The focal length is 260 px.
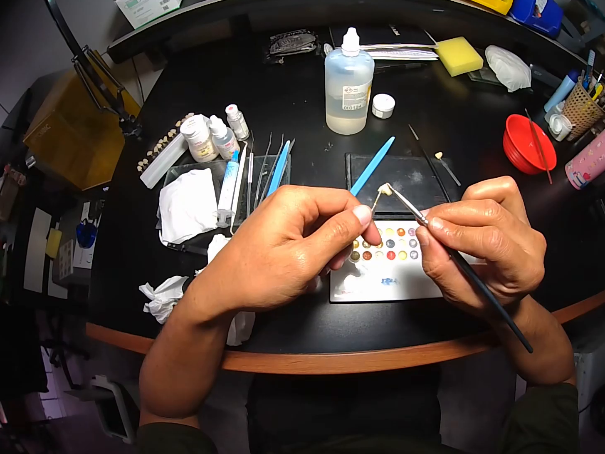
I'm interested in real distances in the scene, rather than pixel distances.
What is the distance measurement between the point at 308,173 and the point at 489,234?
24.5cm

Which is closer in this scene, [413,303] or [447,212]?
[447,212]

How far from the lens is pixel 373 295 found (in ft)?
0.857

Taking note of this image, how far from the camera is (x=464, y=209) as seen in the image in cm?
14.3

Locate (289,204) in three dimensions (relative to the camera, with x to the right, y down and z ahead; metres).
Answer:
(-0.009, -0.015, 0.166)

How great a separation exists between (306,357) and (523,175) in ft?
1.397

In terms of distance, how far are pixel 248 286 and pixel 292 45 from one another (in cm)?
44.5

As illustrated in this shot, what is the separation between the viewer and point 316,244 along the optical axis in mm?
155

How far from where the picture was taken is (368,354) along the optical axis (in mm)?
245

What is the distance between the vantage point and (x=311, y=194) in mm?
174

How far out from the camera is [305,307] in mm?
266

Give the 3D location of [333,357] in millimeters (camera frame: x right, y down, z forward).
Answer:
(31, 141, 250)

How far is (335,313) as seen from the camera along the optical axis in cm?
26.6

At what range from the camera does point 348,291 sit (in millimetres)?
267

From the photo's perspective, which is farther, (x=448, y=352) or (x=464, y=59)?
(x=464, y=59)

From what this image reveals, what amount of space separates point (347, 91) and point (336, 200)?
0.558ft

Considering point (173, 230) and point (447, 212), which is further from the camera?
point (173, 230)

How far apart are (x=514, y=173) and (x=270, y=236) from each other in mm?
395

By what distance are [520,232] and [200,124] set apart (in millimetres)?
367

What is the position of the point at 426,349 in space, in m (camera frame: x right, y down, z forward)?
(0.136, 0.137, 0.237)

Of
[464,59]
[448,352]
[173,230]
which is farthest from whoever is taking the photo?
[464,59]

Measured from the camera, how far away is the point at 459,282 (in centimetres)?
15.3

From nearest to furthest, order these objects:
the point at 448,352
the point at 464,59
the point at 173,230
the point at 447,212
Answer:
1. the point at 447,212
2. the point at 448,352
3. the point at 173,230
4. the point at 464,59
